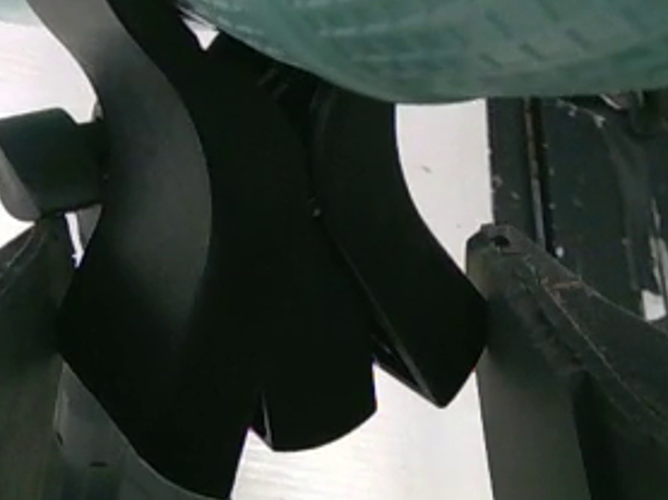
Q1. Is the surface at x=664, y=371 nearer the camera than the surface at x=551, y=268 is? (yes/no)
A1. Yes.

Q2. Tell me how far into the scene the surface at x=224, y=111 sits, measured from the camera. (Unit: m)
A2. Approximately 0.107 metres.

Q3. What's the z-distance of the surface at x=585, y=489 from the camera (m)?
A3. Approximately 0.091 metres.

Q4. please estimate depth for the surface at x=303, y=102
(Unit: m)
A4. Approximately 0.112 metres.

